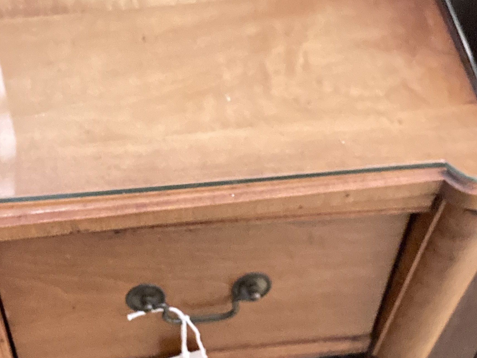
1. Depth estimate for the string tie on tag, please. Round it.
32 inches
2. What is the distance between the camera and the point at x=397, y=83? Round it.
30 inches
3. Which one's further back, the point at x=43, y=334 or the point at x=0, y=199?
the point at x=43, y=334
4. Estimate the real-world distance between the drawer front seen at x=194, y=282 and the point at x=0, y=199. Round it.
6 inches
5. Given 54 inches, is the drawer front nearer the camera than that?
yes
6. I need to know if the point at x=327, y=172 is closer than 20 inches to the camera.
no
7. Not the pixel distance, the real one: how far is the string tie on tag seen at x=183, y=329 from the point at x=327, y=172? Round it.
7 inches
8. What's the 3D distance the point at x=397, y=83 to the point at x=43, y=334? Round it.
12 inches
